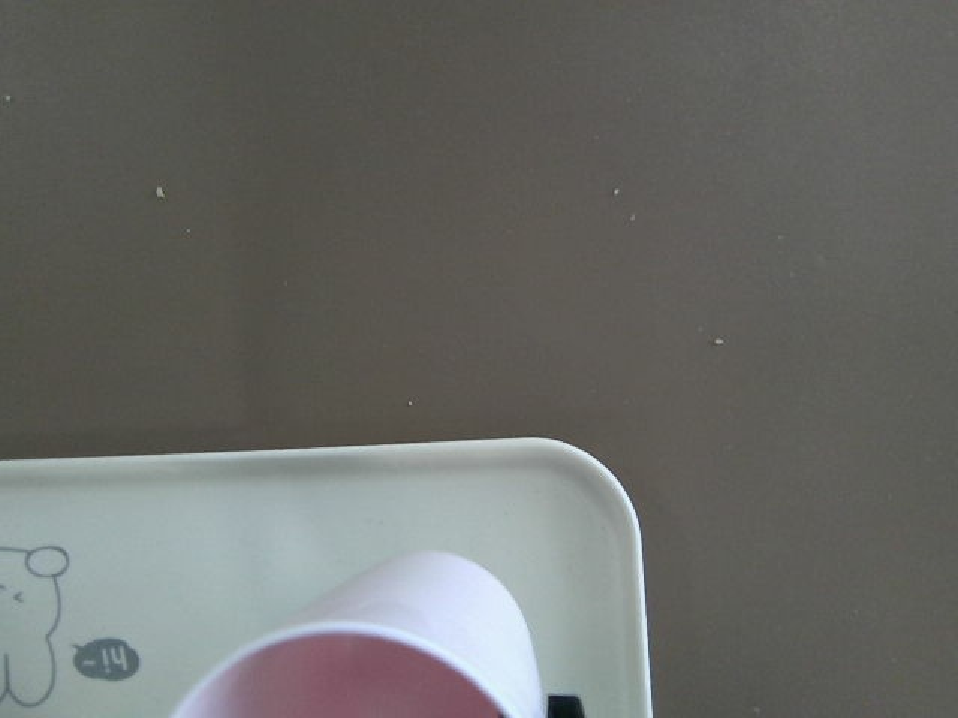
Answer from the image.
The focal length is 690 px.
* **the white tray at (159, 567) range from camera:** 263mm
